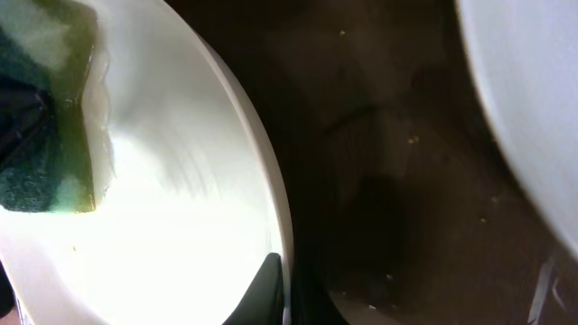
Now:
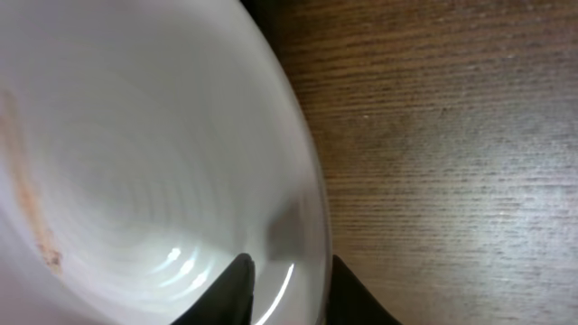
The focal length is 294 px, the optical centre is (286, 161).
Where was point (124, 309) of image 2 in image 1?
out of view
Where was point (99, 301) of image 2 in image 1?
out of view
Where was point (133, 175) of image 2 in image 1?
out of view
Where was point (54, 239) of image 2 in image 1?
out of view
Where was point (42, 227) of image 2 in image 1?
out of view
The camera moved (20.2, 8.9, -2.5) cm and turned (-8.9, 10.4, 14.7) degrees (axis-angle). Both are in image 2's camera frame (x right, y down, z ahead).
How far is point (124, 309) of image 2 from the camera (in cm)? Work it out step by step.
Same point in image 1: out of view, so can't triangulate
Estimated depth: about 13.9 cm
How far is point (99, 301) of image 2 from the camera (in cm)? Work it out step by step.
Same point in image 1: out of view, so can't triangulate
Estimated depth: about 14.0 cm
